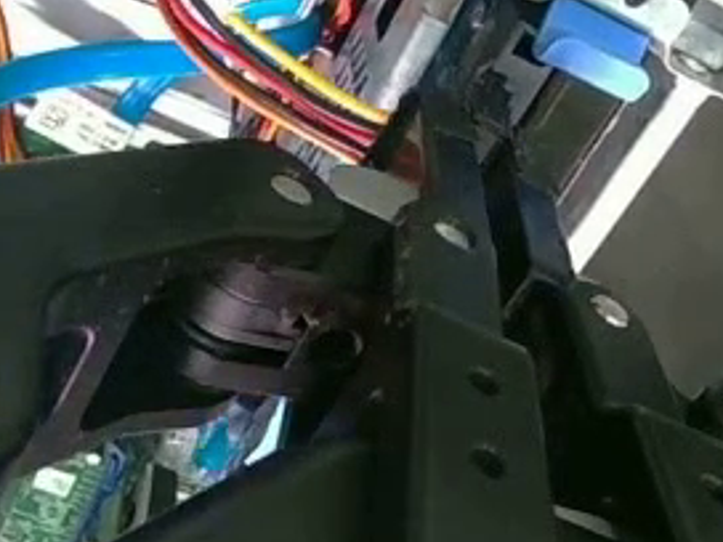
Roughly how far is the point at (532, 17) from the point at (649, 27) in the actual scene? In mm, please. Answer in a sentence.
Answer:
Measured in 3D, the distance from the point at (532, 17) to the point at (649, 27) is 17 millimetres.
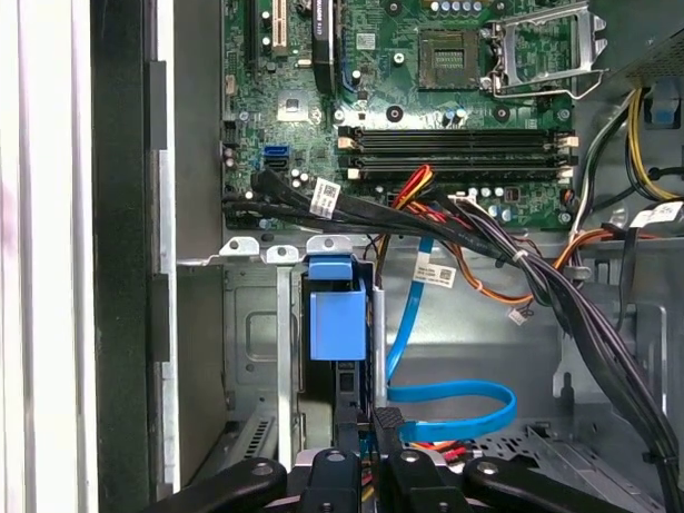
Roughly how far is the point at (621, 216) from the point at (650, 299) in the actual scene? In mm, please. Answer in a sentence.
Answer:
Measured in 3D, the distance from the point at (621, 216) to the point at (650, 299) is 104 millimetres.
